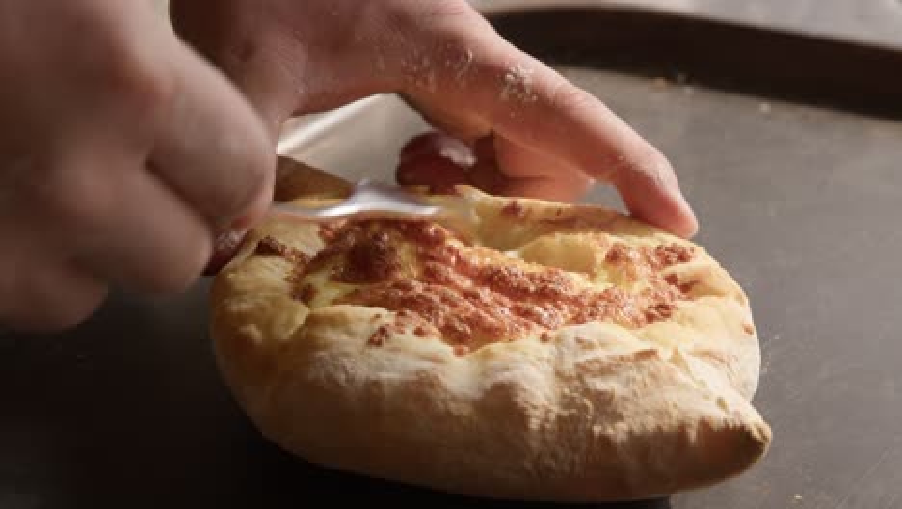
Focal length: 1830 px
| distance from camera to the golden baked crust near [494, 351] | 516 millimeters. |
